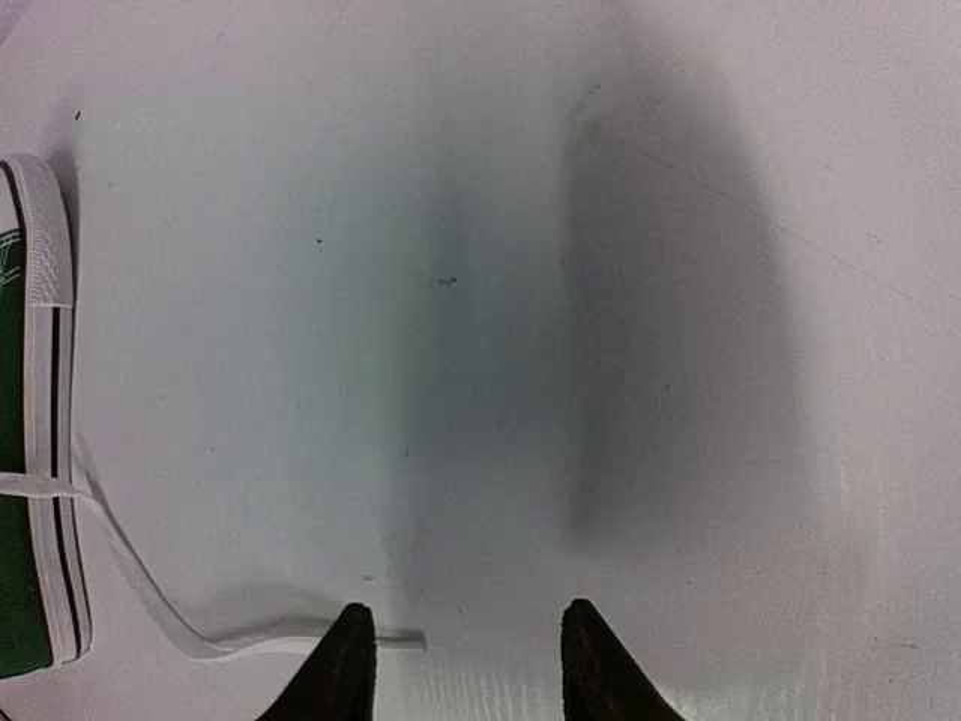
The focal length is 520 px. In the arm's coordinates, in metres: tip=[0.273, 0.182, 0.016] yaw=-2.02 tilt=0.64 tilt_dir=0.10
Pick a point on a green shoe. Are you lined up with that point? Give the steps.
Green shoe: at (23, 451)
Going straight down, the gripper lands at: (509, 588)
Error right in the image ≈ -0.202 m
Error up in the image ≈ 0.019 m
Image right, in the arm's axes = (cos(yaw), sin(yaw)) = (cos(-2.02), sin(-2.02)) = (-0.434, -0.901)
Image up, in the arm's axes = (-sin(yaw), cos(yaw)) = (0.901, -0.434)
Move = error right · image right + error up · image up = -0.202 · (-0.434, -0.901) + 0.019 · (0.901, -0.434) = (0.105, 0.174) m
New position = tip + move = (0.273, 0.182) + (0.105, 0.174) = (0.378, 0.356) m
Distance to move = √(0.105² + 0.174²) = 0.203 m
Lined up (within 0.02 m)? 0.203 ≥ 0.02, so no
